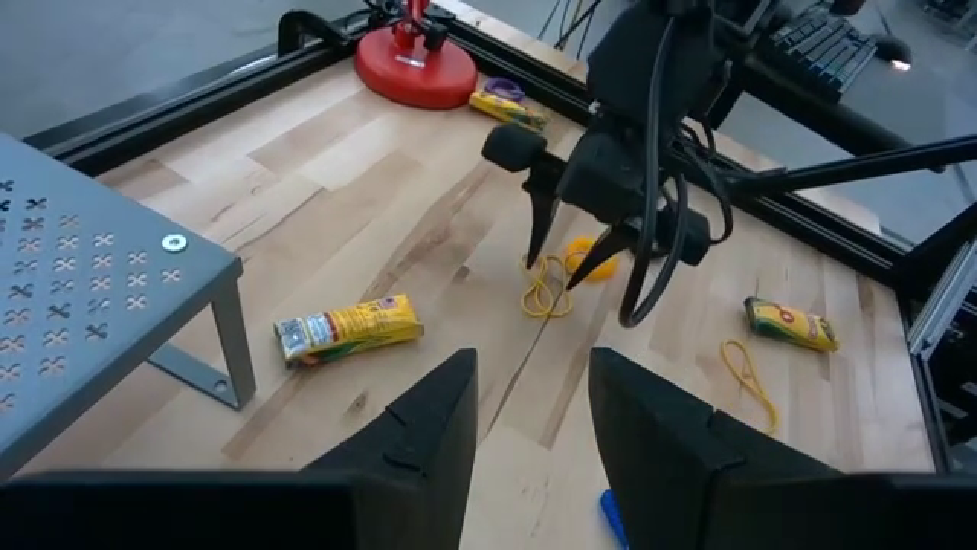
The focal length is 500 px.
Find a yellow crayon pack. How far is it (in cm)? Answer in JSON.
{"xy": [330, 335], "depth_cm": 32.5}
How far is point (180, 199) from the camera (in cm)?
38.7
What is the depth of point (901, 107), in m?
0.90
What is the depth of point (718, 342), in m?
0.46
